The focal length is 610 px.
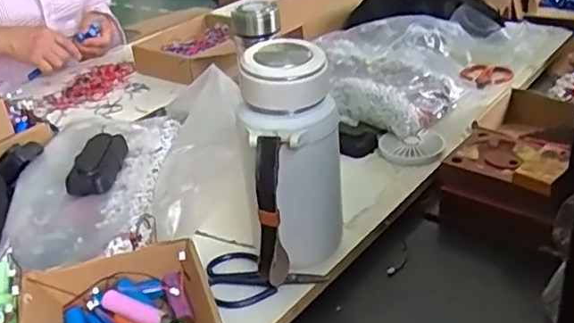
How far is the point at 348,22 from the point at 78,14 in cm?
56.1

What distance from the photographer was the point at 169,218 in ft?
2.04

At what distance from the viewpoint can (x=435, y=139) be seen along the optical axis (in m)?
0.82

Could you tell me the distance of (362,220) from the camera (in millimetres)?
705

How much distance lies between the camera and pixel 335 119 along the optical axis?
0.57 meters

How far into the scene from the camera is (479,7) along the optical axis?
120.4 cm

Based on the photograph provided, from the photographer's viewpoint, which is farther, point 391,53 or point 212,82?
point 391,53

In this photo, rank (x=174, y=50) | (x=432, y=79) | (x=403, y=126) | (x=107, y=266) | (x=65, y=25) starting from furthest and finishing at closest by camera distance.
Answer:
(x=65, y=25)
(x=174, y=50)
(x=432, y=79)
(x=403, y=126)
(x=107, y=266)

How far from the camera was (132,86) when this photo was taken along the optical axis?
3.686 feet

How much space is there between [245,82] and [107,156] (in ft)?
0.89

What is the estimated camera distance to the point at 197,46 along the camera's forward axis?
3.709 ft

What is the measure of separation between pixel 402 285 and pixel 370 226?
3.27 inches

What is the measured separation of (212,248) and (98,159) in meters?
0.18

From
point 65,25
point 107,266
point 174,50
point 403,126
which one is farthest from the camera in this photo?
point 65,25

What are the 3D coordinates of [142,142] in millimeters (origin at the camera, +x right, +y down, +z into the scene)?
(-191, -25, 804)

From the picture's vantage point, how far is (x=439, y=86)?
0.89 meters

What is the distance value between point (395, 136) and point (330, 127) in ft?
0.90

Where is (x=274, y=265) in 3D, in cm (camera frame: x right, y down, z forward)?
(-1.2, 10.2, 59.7)

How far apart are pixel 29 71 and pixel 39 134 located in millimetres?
350

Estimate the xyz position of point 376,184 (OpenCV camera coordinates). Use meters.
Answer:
(0.114, 0.029, 0.772)

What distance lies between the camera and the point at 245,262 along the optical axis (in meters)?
0.64

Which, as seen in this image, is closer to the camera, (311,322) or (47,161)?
(311,322)

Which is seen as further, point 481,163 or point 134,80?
point 134,80
